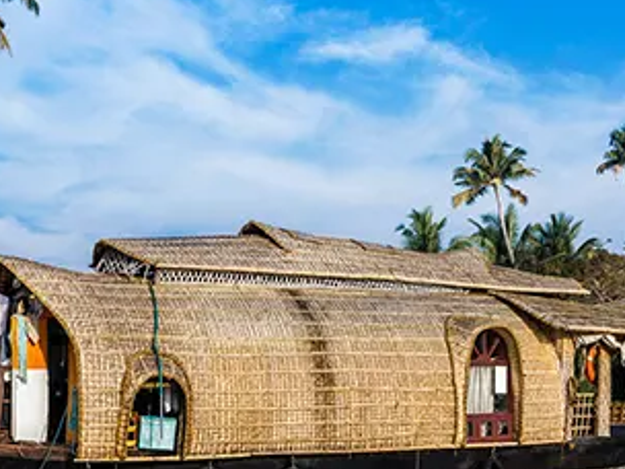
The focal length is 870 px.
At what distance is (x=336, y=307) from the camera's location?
1315 centimetres

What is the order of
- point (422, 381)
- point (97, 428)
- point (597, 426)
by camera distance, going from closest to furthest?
1. point (97, 428)
2. point (422, 381)
3. point (597, 426)

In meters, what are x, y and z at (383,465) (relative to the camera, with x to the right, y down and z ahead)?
(1.03, 3.38, 12.64)

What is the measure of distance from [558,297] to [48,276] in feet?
32.3

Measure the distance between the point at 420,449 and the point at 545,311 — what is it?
3.33 meters

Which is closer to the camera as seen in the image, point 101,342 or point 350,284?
point 101,342

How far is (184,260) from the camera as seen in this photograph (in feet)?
41.2

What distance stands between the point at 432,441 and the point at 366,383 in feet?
5.02

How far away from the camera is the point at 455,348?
522 inches

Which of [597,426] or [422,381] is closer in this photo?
[422,381]

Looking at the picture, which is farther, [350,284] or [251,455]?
[350,284]

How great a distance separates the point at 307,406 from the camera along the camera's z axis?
473 inches

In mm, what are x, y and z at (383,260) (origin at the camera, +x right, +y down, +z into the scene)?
(1173, 441, 14684)

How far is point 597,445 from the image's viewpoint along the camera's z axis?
49.8ft

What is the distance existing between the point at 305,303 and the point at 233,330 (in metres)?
1.51

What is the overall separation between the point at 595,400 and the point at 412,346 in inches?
171

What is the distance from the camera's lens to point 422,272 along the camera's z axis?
14.8 meters

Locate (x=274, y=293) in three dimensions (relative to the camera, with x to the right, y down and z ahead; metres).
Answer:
(-0.58, 0.89, 13.08)

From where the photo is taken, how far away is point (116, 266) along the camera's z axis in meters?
12.8

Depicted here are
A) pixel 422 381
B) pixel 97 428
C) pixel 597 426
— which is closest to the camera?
pixel 97 428

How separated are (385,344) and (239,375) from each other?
2392mm

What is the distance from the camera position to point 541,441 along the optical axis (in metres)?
14.2

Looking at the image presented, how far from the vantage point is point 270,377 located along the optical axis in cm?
1182
